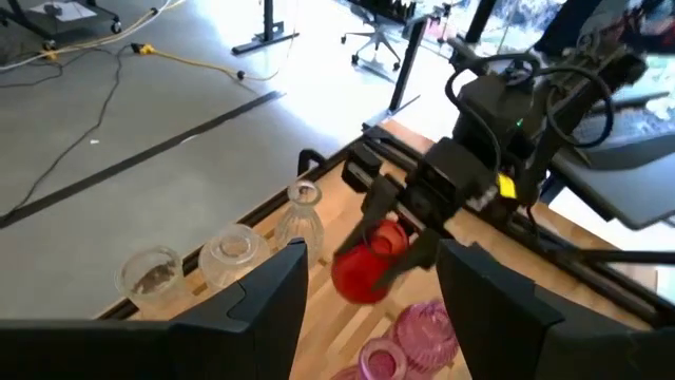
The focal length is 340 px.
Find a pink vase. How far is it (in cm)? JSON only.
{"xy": [420, 331], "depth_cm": 30.8}
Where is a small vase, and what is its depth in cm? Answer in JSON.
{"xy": [301, 222], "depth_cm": 40.3}
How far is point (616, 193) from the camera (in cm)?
80.7
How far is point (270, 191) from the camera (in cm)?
191.1
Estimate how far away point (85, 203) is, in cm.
167.8
